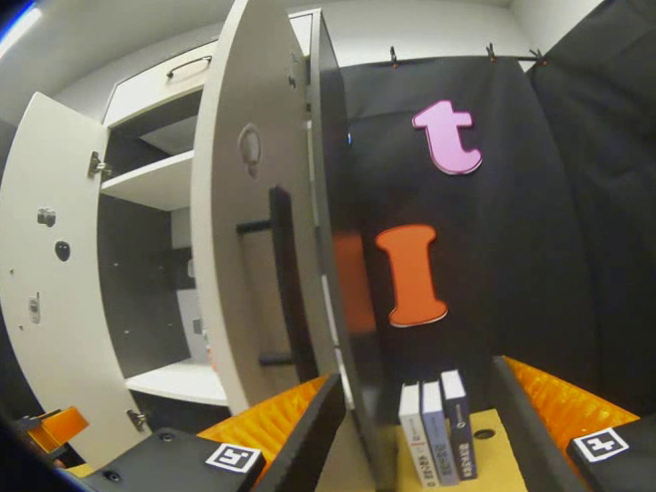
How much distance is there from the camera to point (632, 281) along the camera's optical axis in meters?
0.570

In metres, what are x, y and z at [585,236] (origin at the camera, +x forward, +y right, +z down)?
(0.733, 0.770, -0.026)

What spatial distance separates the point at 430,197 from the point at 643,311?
2.454ft

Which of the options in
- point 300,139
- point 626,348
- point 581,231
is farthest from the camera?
point 581,231

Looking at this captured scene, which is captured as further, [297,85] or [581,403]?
[297,85]

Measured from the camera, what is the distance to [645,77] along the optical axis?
1.302ft

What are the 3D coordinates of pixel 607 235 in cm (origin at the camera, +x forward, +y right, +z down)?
(65.3, 78.9, -2.7)

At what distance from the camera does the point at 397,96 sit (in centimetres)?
95.5

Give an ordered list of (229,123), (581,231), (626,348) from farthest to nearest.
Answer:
(581,231), (626,348), (229,123)

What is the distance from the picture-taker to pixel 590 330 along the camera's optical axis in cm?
70.0

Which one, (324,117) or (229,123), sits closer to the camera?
(229,123)

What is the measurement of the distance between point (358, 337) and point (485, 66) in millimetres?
1153

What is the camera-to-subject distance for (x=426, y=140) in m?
0.904

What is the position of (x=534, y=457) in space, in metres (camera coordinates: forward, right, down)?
(0.062, 0.057, 0.077)

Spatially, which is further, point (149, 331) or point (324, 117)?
point (149, 331)

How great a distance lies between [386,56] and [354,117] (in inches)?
16.12

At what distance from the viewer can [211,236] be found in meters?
0.183

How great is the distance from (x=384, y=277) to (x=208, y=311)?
74.4cm

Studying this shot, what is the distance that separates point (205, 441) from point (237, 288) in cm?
12.9

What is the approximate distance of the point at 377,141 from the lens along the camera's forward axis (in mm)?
932

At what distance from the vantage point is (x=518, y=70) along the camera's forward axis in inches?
33.91

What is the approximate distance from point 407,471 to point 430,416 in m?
0.280

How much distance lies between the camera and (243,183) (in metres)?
0.234
